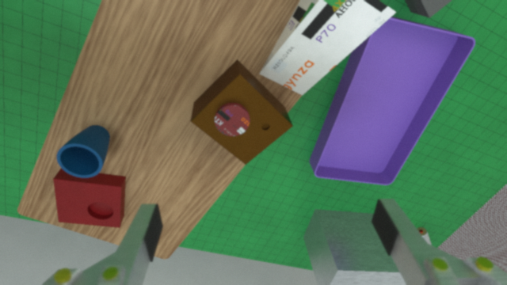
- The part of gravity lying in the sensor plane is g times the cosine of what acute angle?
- 57°
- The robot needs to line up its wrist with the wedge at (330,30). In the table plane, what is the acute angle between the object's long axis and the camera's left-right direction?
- 62°
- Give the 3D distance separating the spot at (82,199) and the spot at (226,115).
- 0.235 m
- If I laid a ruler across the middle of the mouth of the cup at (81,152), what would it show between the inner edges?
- 0.038 m
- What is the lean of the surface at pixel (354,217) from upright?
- 0°
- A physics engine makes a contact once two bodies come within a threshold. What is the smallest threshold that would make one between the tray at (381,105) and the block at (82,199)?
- 0.253 m
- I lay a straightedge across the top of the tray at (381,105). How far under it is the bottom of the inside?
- 0.025 m
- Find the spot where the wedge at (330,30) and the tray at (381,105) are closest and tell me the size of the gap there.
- 0.011 m
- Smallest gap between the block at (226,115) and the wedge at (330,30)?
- 0.006 m
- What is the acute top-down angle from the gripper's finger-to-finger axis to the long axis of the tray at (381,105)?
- 78°
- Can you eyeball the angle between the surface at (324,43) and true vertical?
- 60°
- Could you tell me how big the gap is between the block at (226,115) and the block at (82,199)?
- 0.147 m
